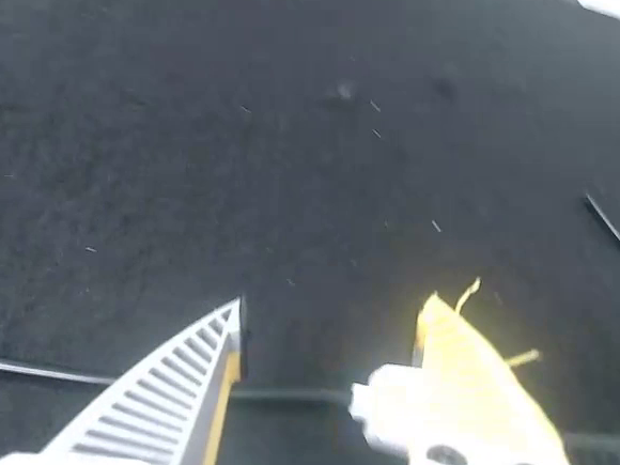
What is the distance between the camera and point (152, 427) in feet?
0.265

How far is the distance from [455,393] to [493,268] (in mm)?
176

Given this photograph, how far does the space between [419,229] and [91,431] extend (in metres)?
0.199

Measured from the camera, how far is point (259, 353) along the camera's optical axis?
7.78 inches

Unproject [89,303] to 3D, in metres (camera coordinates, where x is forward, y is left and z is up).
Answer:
(0.187, 0.086, -0.027)

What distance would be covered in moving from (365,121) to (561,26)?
22.1cm

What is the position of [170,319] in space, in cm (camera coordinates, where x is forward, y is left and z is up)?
(19.3, 5.6, -3.5)

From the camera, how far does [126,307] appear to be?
7.49 inches

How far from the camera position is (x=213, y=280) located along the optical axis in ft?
0.676

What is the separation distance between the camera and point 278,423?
18.8cm

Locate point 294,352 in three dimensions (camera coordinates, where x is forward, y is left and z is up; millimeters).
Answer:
(202, 6, -50)

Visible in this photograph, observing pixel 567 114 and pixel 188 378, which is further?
pixel 567 114

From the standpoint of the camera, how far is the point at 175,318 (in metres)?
0.194

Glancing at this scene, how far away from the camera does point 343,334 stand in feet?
0.698

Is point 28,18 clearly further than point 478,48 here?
No

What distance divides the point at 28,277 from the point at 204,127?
0.107m

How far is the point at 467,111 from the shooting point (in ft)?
1.006

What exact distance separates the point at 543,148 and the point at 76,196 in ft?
0.884

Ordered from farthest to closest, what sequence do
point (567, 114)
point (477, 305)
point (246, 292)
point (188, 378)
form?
point (567, 114), point (477, 305), point (246, 292), point (188, 378)

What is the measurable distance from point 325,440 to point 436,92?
0.716ft

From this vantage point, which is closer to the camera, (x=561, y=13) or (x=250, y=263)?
(x=250, y=263)

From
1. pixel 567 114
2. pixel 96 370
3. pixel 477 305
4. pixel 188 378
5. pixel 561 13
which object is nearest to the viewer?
pixel 188 378

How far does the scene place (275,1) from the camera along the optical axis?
1.005 feet
